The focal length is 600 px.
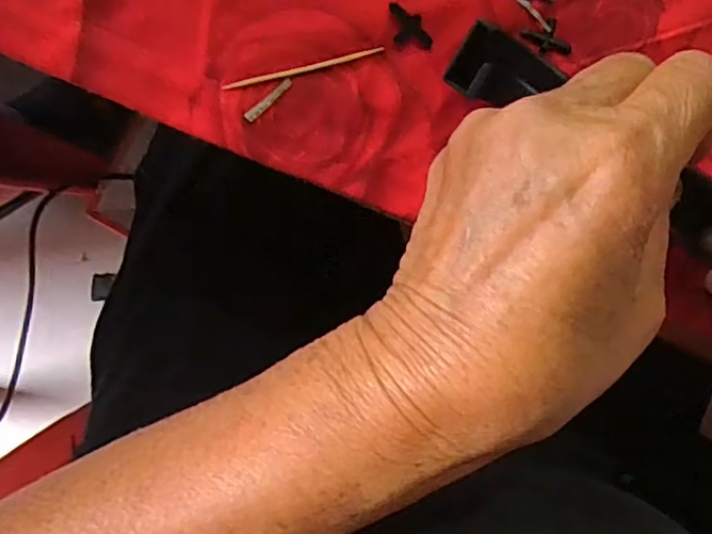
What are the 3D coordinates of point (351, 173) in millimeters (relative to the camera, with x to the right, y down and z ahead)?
(-1, -37, 241)

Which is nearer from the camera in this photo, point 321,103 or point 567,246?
point 567,246

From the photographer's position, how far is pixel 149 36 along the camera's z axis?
246 mm

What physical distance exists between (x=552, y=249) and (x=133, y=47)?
18.5 cm

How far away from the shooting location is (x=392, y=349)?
15.9 centimetres

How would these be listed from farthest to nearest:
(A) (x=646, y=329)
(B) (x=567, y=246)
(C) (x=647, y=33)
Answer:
(C) (x=647, y=33)
(A) (x=646, y=329)
(B) (x=567, y=246)

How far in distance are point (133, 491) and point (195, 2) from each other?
17.7 centimetres

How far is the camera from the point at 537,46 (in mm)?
240

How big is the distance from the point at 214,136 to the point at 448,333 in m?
0.14

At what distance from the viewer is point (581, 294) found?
14.3 centimetres

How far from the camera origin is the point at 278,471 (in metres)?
0.15

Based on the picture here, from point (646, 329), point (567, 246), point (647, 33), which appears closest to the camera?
point (567, 246)

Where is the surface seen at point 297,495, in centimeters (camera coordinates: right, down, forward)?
(-1.4, 5.6, 15.1)

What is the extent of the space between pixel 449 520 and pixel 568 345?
10.6 cm

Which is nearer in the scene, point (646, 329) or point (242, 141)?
point (646, 329)

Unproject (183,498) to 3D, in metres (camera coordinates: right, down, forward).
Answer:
(-0.043, 0.059, 0.159)

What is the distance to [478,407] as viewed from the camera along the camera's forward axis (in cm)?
14.8

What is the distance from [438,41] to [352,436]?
0.16m

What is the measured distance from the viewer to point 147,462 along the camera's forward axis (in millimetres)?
171

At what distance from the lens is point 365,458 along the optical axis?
0.496 ft

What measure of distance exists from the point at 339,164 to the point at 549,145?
11.2 centimetres

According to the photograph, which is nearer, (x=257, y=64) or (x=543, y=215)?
(x=543, y=215)

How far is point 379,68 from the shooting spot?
0.24 m
